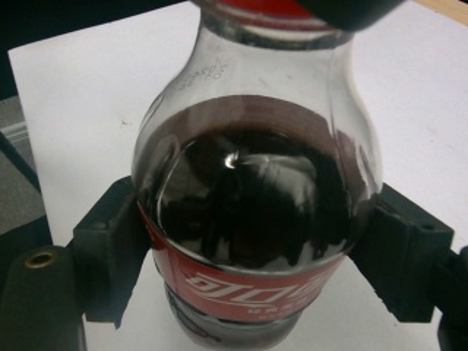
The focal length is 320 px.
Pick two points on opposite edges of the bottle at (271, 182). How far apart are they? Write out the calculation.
Real size: about 6.3 cm
Endpoints: (142, 127), (365, 223)
Size in the image = sqrt((365 - 142)^2 + (223 - 127)^2) = 243 px
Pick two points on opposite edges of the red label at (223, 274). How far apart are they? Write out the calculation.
Real size: about 4.7 cm
Endpoints: (156, 259), (317, 295)
Size in the image = sqrt((317 - 156)^2 + (295 - 259)^2) = 165 px
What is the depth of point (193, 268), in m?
0.075
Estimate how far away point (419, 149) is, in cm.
25.4
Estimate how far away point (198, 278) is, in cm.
7.8
